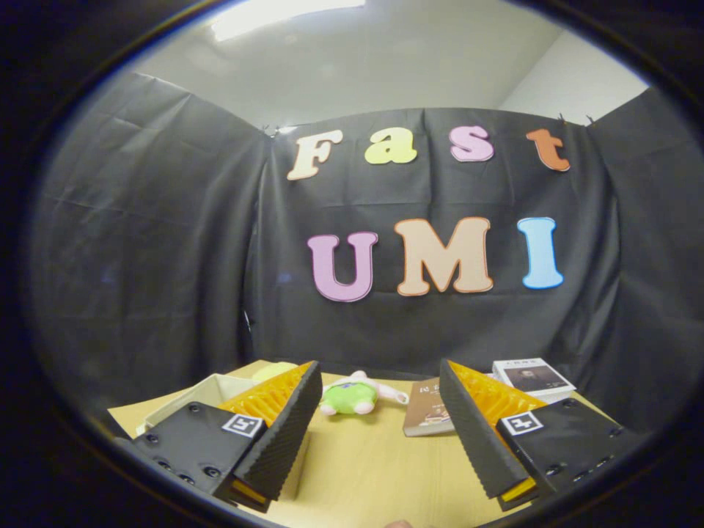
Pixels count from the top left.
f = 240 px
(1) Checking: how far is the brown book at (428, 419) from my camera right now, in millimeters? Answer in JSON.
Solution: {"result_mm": 407}
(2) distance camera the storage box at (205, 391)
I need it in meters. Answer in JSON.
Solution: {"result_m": 0.361}
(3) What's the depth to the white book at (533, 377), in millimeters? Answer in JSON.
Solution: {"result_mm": 417}
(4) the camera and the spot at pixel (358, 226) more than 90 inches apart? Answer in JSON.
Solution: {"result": false}
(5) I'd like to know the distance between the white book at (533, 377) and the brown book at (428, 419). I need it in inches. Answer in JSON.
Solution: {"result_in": 11.9}
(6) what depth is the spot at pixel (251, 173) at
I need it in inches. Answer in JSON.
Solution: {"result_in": 49.1}
